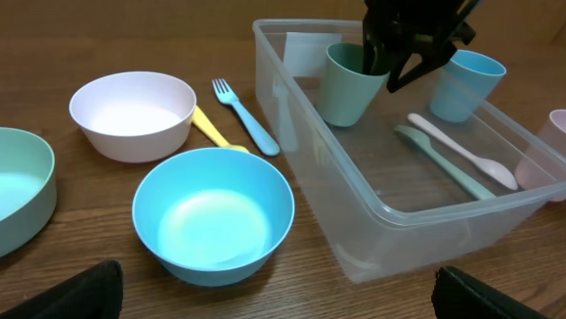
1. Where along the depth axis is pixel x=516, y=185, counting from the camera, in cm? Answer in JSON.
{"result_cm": 27.0}
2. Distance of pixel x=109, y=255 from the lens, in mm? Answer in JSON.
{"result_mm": 243}
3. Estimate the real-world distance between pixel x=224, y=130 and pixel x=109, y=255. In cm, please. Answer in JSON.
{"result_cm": 18.6}
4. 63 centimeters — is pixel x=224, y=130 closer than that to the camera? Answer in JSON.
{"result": true}
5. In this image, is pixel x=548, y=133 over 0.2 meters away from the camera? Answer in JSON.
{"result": true}
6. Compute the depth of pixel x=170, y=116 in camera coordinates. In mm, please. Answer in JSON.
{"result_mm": 369}
